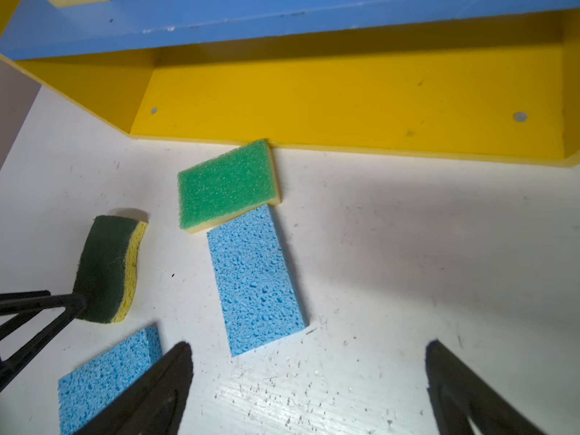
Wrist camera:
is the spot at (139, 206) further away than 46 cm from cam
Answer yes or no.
No.
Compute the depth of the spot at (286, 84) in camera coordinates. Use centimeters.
Estimated at 29.0 cm.
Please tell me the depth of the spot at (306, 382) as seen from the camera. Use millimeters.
215 mm.
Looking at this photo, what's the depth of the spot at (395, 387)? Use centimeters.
Looks like 19.1 cm.
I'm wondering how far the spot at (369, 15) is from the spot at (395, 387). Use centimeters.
About 23.8 cm apart.
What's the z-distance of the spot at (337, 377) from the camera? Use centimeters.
Around 20.8 cm.
